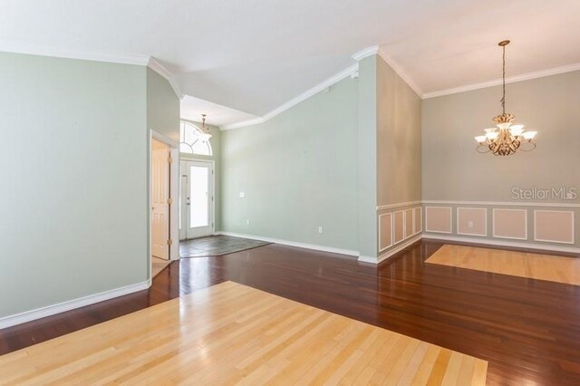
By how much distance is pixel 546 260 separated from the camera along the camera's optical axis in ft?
15.8

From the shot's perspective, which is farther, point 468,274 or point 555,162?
point 555,162

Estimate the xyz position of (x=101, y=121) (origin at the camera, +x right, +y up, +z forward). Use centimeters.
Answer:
(-215, 81, 323)

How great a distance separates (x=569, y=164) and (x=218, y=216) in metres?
7.87

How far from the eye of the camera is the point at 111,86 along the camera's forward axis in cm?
329

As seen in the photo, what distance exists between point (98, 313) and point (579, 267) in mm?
6596

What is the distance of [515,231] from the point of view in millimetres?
5840

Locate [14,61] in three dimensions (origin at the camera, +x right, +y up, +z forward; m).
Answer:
(-2.66, 1.27, 2.73)

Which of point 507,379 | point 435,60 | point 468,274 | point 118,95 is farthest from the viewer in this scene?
point 435,60

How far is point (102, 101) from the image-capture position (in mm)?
3230

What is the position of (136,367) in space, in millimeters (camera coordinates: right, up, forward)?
(-1096, -1245, 2020)

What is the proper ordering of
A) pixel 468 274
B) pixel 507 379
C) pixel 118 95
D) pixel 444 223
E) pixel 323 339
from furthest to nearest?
pixel 444 223, pixel 468 274, pixel 118 95, pixel 323 339, pixel 507 379

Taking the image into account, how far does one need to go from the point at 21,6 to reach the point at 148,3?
982mm

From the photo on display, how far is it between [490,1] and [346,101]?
8.33 feet

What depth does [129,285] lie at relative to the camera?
3.46 m

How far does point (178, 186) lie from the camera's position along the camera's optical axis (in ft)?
15.8

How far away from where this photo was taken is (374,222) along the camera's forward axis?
462cm

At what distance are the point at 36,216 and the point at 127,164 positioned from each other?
1.01 m

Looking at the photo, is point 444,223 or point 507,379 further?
point 444,223

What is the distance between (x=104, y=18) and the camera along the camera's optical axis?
8.71ft

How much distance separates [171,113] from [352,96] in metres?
3.23

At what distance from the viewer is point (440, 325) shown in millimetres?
2588
